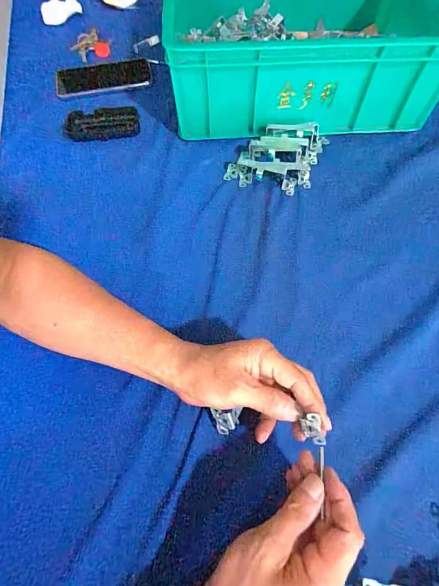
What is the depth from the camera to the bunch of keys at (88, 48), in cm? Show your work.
Opposite edges: (79, 34), (106, 59)
True span across the view ≈ 7.0 cm
Apparent span = √((106 − 79)² + (59 − 34)²) = 37 px
Focal length ≈ 350 px
Distance = focal length × true span ÷ apparent span = 350 × 7.0 ÷ 37 = 66.2 cm
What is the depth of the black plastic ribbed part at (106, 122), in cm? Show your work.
Opposite edges: (63, 128), (139, 121)
True span across the view ≈ 12.5 cm
Apparent span = √((139 − 63)² + (128 − 121)²) = 76 px
Distance = focal length × true span ÷ apparent span = 350 × 12.5 ÷ 76 = 57.6 cm
